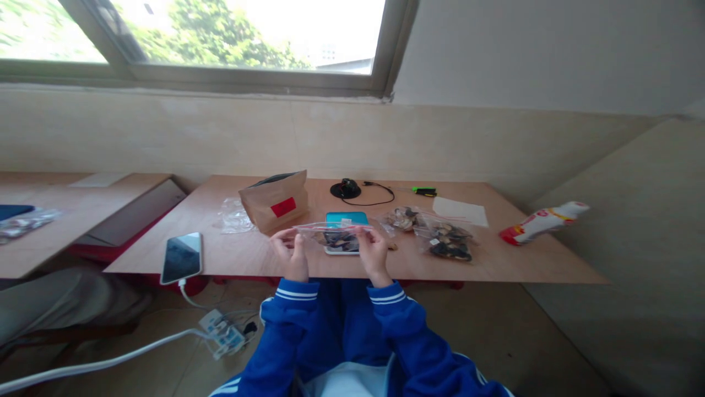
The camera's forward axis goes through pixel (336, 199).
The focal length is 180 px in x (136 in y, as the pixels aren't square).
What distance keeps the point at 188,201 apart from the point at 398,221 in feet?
2.396

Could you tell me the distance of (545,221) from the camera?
0.426 metres

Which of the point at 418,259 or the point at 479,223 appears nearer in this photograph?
the point at 418,259

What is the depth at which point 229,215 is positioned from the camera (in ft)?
1.871

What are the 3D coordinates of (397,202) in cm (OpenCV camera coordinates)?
(22.9, 1.5, 66.1)

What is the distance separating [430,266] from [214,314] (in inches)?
37.85

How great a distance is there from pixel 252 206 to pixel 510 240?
72.4cm

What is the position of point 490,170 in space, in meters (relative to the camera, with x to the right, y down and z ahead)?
(0.634, -0.161, 0.726)

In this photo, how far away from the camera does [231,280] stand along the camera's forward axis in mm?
938

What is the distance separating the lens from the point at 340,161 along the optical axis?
705 mm

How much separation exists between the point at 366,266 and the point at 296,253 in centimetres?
13.0

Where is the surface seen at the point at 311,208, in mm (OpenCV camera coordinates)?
(-89, 44, 635)

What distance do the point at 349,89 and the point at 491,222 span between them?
717mm

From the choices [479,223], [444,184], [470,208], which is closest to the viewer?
[479,223]

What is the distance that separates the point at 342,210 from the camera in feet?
2.050

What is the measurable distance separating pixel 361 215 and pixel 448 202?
368 mm

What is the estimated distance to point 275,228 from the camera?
1.730 ft

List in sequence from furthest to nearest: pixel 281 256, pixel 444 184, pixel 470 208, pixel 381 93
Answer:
pixel 444 184 > pixel 470 208 > pixel 381 93 > pixel 281 256

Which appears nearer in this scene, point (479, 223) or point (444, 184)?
point (479, 223)

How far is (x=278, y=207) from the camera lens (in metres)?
0.462

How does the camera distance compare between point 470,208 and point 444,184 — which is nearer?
point 470,208

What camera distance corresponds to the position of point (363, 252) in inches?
13.06

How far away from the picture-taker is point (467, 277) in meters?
0.431
